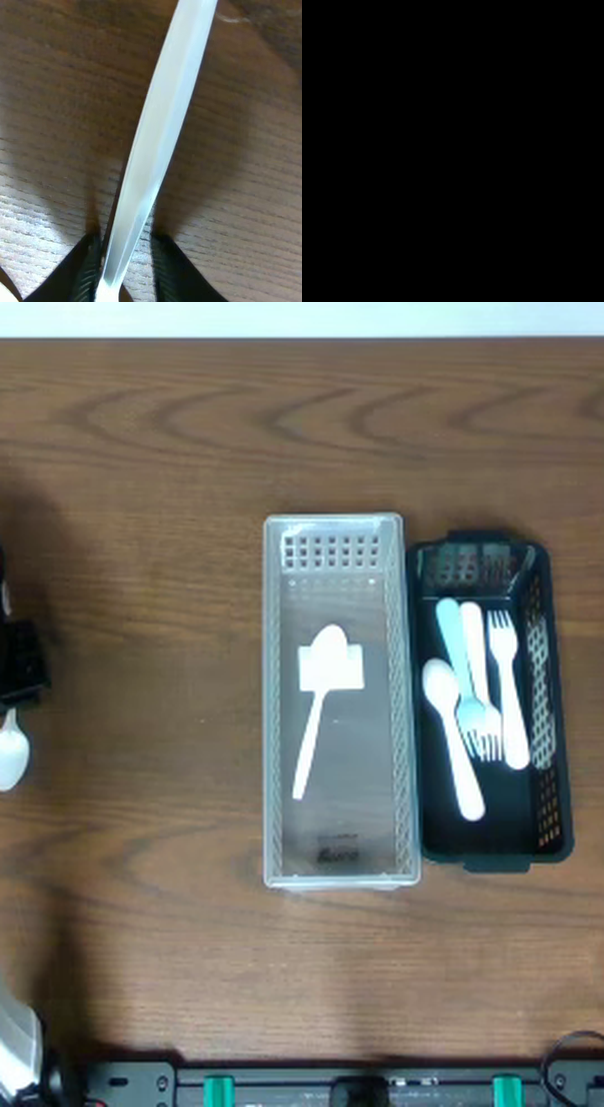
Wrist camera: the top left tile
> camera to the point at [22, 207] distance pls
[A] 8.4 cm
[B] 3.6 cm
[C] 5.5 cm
[A]
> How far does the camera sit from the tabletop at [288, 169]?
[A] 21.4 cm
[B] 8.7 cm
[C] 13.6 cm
[B]
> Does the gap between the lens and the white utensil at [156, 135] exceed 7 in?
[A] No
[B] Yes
[A]
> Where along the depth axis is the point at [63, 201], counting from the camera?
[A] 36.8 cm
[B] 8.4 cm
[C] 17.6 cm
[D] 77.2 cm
[B]
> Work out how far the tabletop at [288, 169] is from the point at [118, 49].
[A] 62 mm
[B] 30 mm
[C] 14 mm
[A]
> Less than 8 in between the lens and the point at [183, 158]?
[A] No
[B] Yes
[B]
